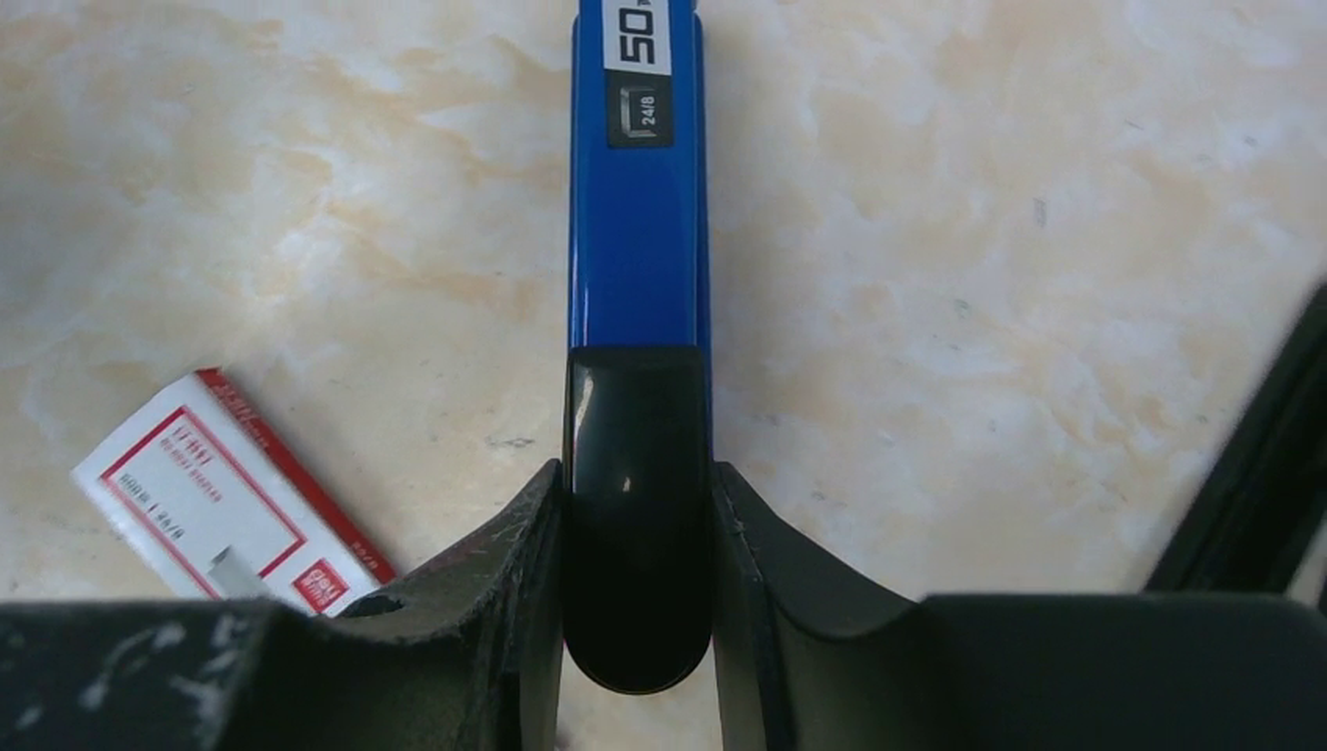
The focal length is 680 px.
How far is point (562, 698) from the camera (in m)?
0.172
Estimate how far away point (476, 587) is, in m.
0.079
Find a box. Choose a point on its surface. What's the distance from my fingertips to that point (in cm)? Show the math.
Where the fingertips would meet: pixel (645, 473), depth ≈ 14.9 cm
Box: pixel (201, 485), depth ≈ 15.7 cm
Forward = object depth - fingertip depth = 15.7 - 14.9 = 0.8 cm
Right of the fingertips ≈ -10.4 cm
Down from the fingertips ≈ 0.4 cm
Total distance = √(forward² + right² + down²) = √(0.8² + (-10.4)² + 0.4²) = 10.4 cm
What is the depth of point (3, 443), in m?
0.170
